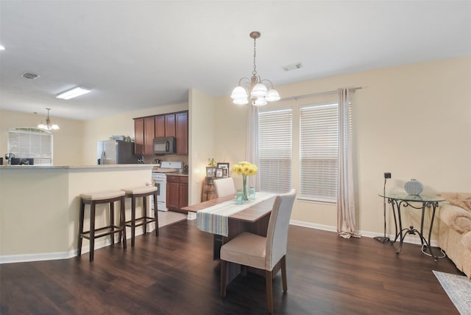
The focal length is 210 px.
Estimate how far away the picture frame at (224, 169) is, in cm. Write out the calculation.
Edge pixels: (223, 162), (223, 177)
Real size ≈ 32.6 cm
Size in the image = 177 − 162 = 15 px
Depth = focal length × real size / size in the image = 210 × 32.6 / 15 = 456.4 cm
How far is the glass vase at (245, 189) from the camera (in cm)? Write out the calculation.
Edge pixels: (244, 174), (245, 201)
Real size ≈ 31.6 cm
Size in the image = √((245 − 244)² + (201 − 174)²) = 27 px
Depth = focal length × real size / size in the image = 210 × 31.6 / 27 = 245.8 cm
